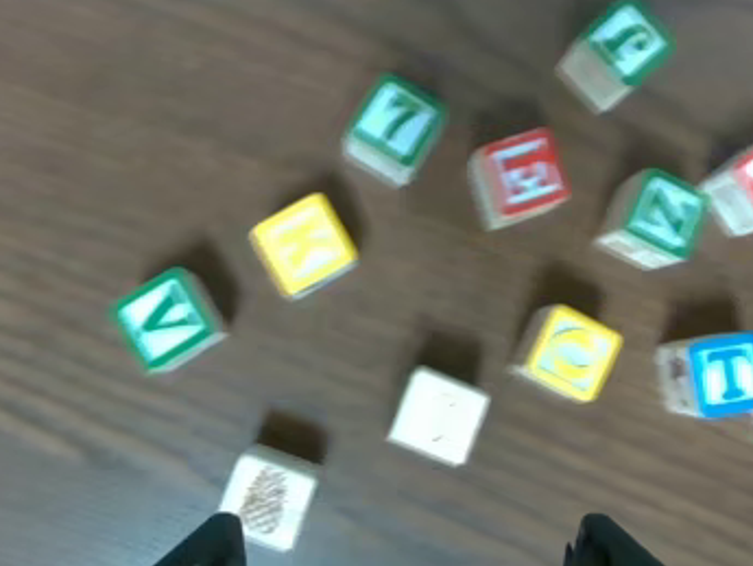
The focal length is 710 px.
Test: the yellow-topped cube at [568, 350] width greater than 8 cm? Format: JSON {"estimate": false}
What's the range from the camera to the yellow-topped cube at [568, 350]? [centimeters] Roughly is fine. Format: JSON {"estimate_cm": 28}
